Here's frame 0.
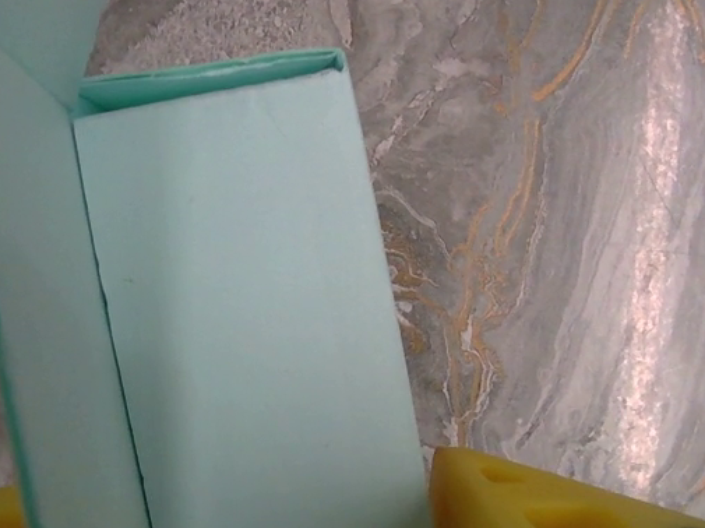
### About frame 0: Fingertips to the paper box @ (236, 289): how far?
The fingertips are 1.6 inches from the paper box @ (236, 289).

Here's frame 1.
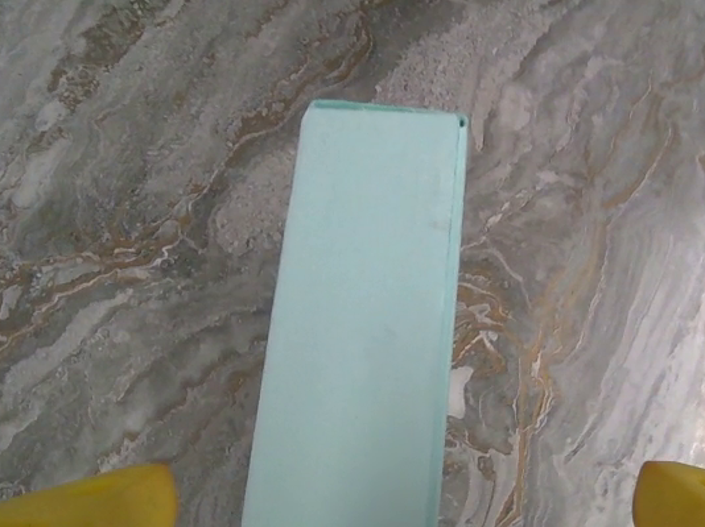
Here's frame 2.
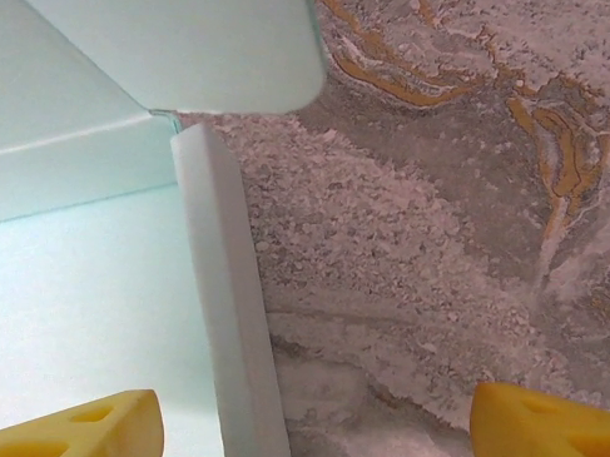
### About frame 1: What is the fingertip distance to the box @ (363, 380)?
Approximately 1.2 inches.

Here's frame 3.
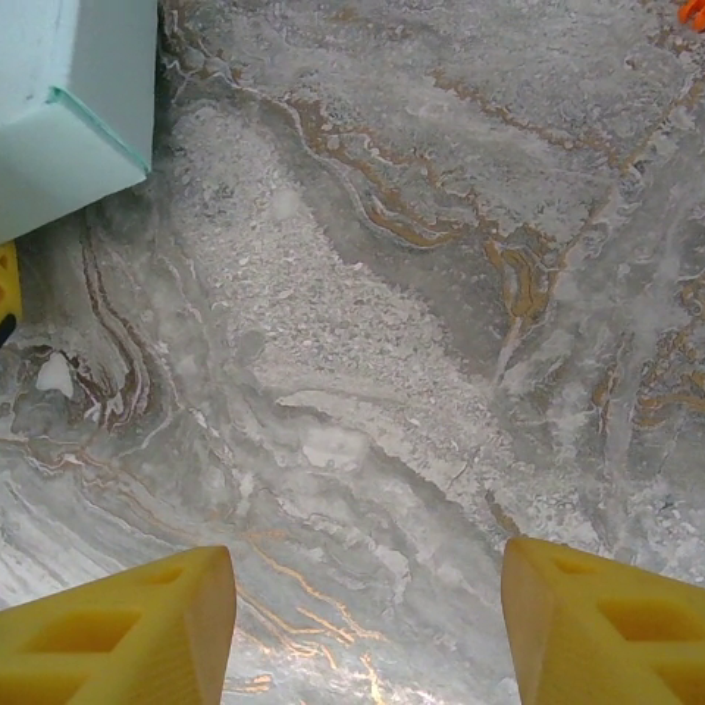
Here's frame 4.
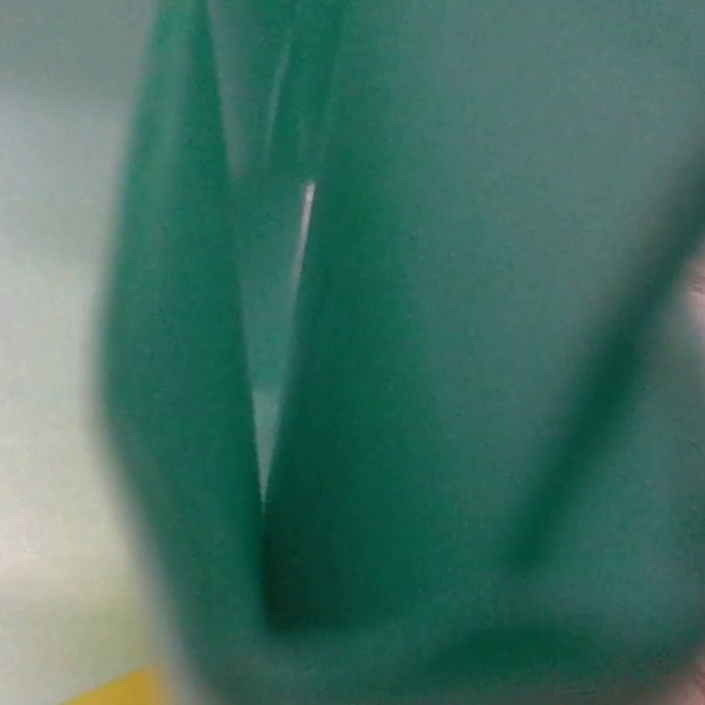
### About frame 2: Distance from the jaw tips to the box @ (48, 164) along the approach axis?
Something like 1.1 inches.

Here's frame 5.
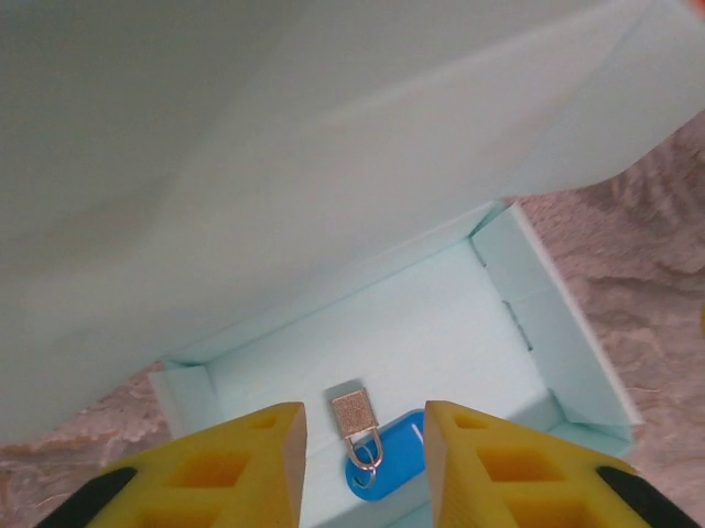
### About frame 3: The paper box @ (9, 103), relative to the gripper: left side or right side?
For the paper box @ (9, 103), it's left.

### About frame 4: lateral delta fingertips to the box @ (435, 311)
Something like 1.8 inches right.

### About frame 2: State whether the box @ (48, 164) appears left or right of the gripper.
Left, no doubt.

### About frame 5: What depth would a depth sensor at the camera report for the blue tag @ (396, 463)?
Approximately 7.3 inches.

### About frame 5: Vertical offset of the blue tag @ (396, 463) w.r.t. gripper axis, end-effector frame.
It's 3.4 inches down.

